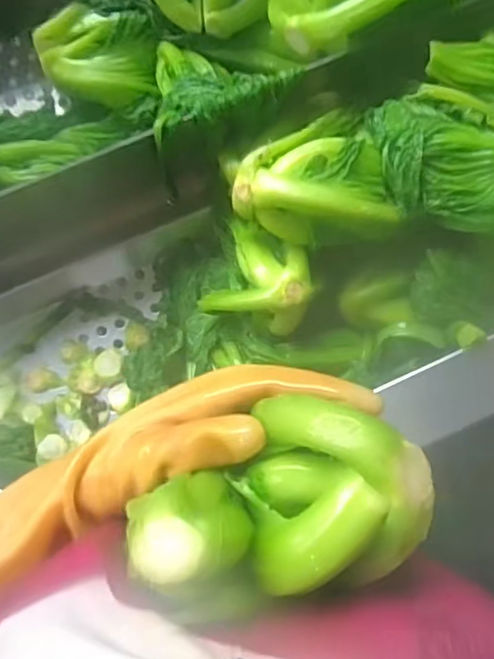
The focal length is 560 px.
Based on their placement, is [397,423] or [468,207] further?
[397,423]

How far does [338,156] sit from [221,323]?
0.577 ft

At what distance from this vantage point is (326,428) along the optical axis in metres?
0.221

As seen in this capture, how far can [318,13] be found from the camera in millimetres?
473

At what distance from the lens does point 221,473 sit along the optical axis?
10.03 inches

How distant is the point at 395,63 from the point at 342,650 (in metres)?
0.518

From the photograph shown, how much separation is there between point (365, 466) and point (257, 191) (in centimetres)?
28.8

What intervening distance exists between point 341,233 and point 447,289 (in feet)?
0.378

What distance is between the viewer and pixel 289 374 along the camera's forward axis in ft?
0.918

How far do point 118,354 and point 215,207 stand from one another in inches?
7.00

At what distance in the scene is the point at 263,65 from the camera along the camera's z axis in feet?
1.828

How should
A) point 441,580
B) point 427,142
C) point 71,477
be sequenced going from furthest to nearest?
point 427,142
point 71,477
point 441,580

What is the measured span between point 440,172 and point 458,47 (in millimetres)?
112

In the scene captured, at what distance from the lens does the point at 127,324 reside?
1.920 feet

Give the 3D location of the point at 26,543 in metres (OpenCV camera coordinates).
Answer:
(-0.115, 0.114, 0.297)

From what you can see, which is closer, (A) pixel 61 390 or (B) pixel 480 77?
(B) pixel 480 77

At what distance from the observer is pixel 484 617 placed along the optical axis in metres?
0.236

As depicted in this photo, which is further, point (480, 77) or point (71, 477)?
point (480, 77)

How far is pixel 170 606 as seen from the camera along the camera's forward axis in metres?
0.223

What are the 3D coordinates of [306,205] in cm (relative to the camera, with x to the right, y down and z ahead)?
(4.9, -9.7, 44.7)

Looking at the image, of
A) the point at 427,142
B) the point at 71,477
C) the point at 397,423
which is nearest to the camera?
the point at 71,477

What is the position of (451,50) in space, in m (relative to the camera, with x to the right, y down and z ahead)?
(0.175, -0.234, 0.475)

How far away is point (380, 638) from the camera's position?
0.225 m
